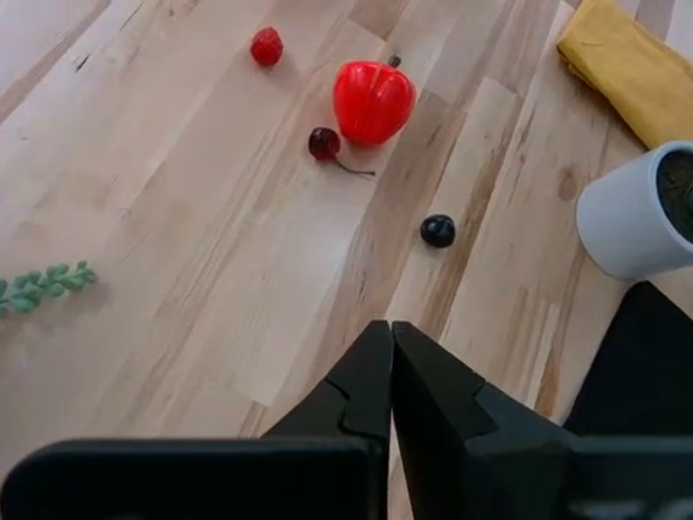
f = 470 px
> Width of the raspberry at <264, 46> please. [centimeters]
Best guess: 2.5cm.
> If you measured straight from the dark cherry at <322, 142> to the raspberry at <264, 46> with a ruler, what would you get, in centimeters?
I'd say 8.1cm.
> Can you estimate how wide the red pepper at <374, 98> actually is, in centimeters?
It measures about 5.6cm.
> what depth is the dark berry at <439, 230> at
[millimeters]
The camera is 334mm from the dark berry at <439, 230>.
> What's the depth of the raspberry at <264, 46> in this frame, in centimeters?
32.9cm, roughly.
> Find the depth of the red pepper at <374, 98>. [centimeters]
That's 31.2cm.
